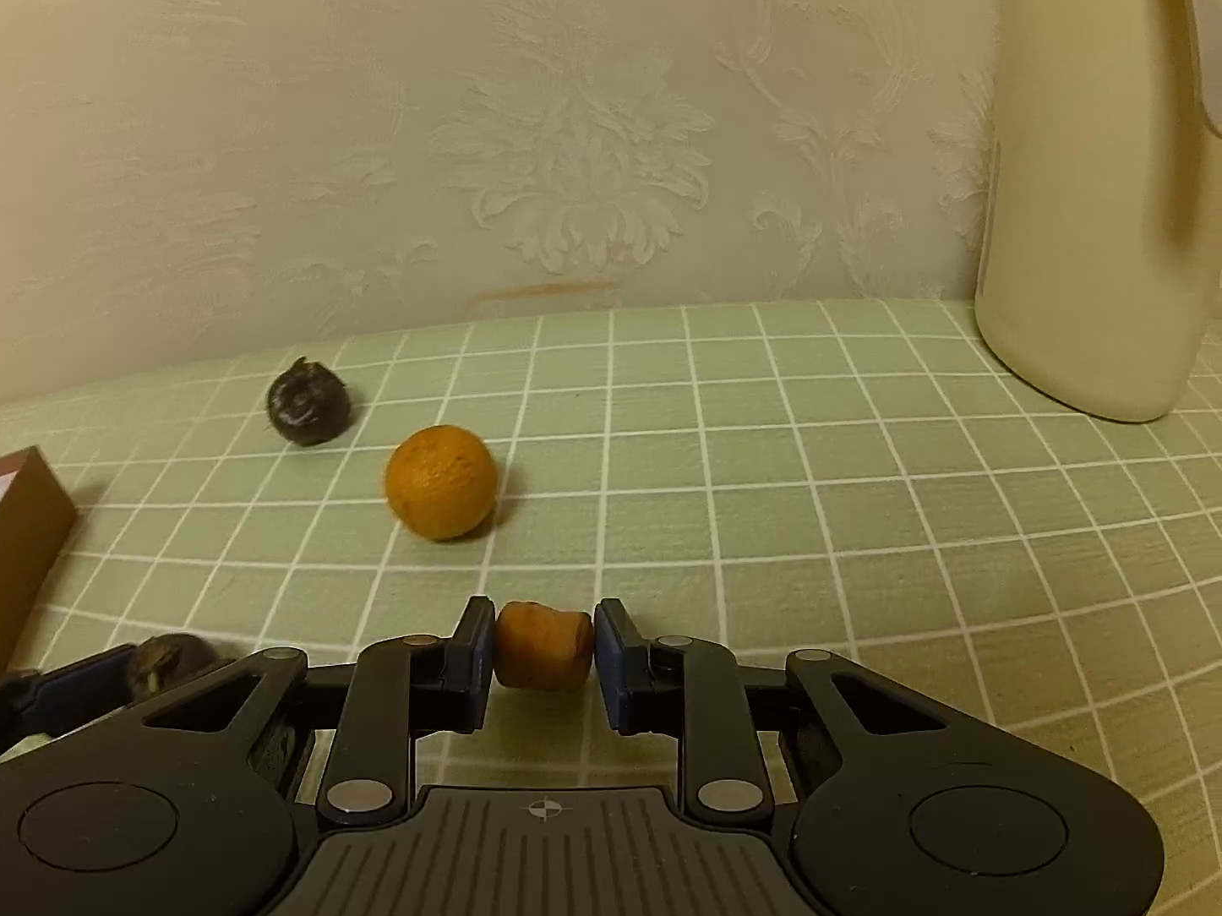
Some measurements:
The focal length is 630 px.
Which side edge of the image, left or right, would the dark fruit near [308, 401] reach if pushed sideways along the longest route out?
Right.
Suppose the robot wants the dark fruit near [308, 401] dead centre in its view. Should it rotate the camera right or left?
Left.
